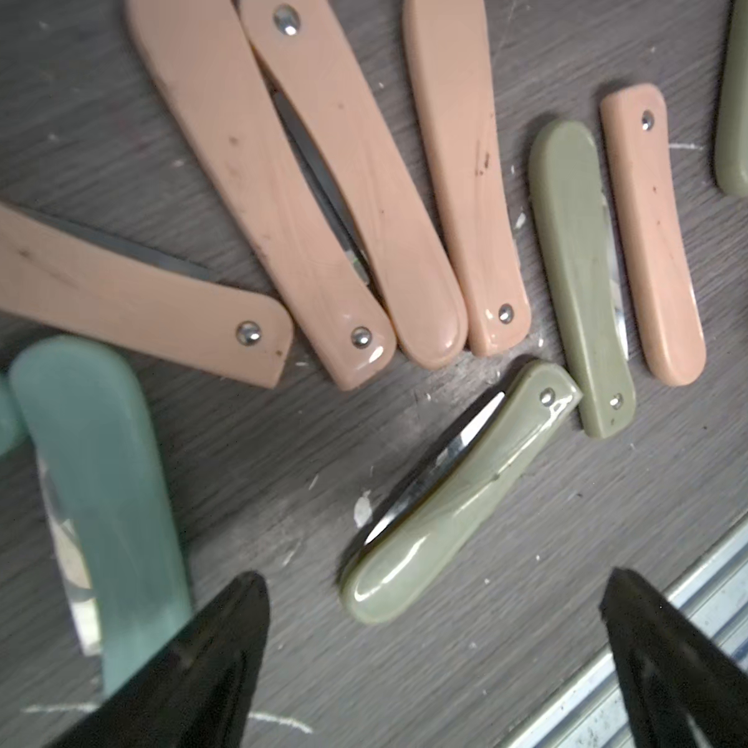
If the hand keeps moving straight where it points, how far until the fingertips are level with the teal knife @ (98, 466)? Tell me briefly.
I'd say 1.4 cm.
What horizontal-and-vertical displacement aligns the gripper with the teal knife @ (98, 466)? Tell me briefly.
Shift 7.7 cm left and 2.4 cm up.
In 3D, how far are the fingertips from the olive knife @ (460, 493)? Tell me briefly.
Approximately 4.1 cm.
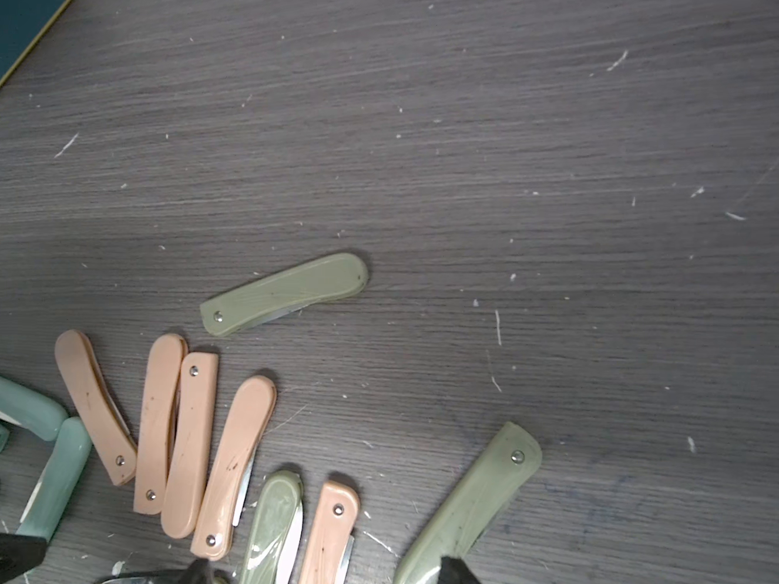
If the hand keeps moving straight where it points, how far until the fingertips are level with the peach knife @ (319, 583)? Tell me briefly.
I'd say 6.9 cm.
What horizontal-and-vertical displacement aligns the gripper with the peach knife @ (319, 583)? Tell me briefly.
Shift 1.0 cm left and 10.2 cm down.
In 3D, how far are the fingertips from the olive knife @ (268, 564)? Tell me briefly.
Approximately 13.7 cm.
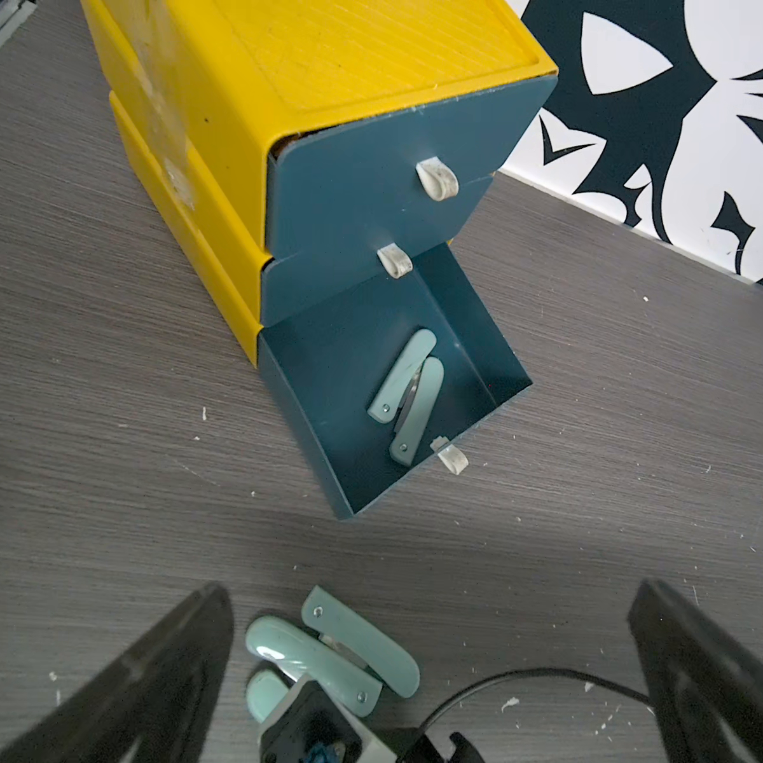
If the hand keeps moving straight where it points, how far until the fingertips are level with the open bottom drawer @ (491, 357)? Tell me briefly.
I'd say 29.6 cm.
